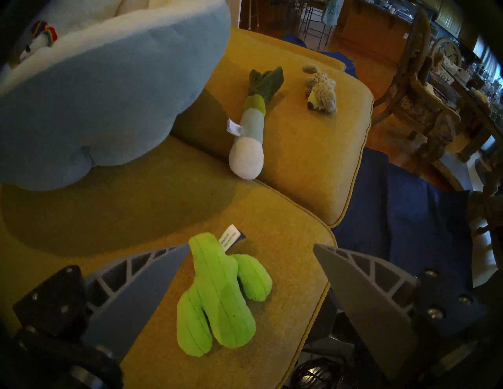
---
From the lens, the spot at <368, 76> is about 233.1 centimeters away.
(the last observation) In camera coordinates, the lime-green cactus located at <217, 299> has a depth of 15.4 centimeters.
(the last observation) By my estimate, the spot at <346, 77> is 53.6 centimeters from the camera.
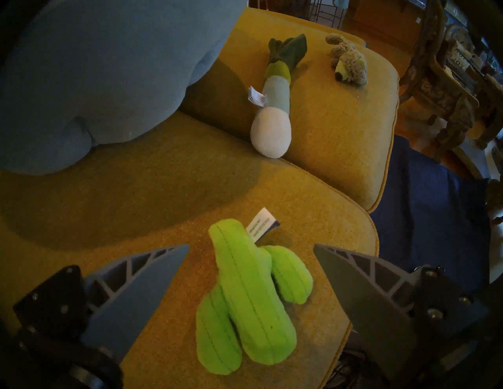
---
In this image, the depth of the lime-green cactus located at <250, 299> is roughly 11.7 centimeters.
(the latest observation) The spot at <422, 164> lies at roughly 118.0 centimeters from the camera.
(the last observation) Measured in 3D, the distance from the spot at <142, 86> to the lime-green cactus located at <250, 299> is 17.1 centimeters.
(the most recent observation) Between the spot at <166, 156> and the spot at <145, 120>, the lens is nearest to the spot at <145, 120>.
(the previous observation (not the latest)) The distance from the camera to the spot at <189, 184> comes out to 25.7 centimeters.
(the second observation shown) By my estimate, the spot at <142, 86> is 13.1 centimeters from the camera.
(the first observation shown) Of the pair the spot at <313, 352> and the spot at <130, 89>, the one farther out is the spot at <313, 352>.
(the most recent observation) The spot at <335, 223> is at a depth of 20.5 centimeters.
